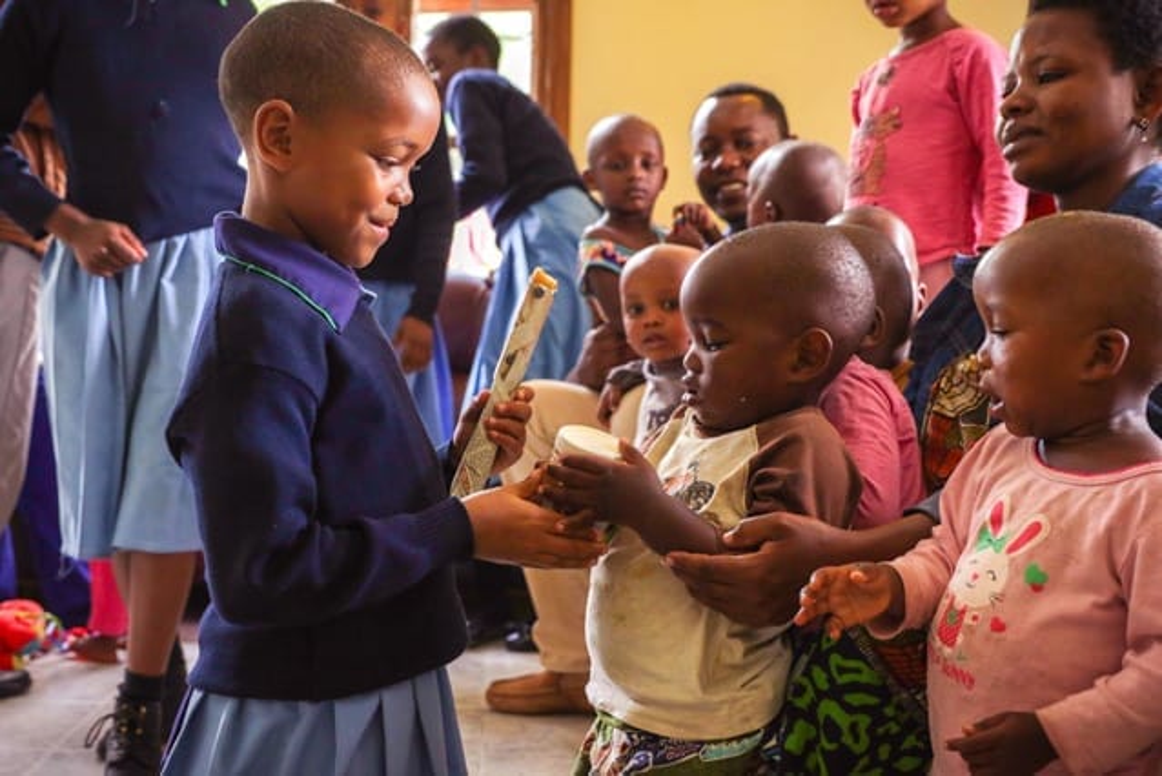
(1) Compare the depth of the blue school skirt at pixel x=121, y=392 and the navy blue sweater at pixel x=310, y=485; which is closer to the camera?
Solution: The nearer one is the navy blue sweater.
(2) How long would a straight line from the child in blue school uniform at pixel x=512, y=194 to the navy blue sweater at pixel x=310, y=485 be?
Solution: Straight line: 5.4 ft.
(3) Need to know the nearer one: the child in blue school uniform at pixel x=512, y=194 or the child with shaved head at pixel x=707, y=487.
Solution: That's the child with shaved head.
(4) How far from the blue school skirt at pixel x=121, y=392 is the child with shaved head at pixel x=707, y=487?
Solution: Looks like 3.1 ft.
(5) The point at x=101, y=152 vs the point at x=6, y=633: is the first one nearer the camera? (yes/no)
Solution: yes
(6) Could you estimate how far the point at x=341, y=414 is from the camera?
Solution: The point at x=341, y=414 sits about 5.8 ft away.
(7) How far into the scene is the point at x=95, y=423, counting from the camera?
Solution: Roughly 8.2 ft from the viewpoint.
